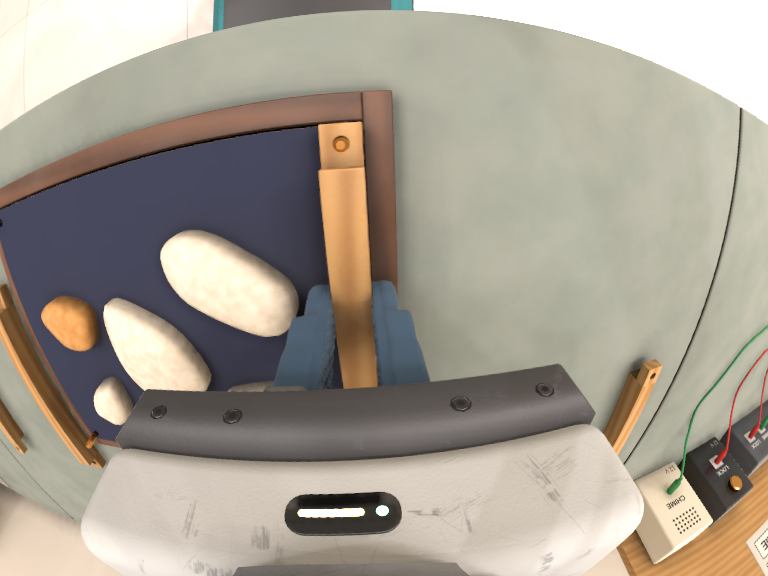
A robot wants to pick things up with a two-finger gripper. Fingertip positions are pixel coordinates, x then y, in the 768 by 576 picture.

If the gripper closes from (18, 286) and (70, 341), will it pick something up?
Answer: No

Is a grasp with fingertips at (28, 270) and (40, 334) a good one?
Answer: No

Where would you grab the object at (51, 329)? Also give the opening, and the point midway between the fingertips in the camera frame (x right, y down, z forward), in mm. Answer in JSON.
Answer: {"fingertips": [[63, 277], [86, 359]], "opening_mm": 66, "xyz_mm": [-210, 23, 163]}

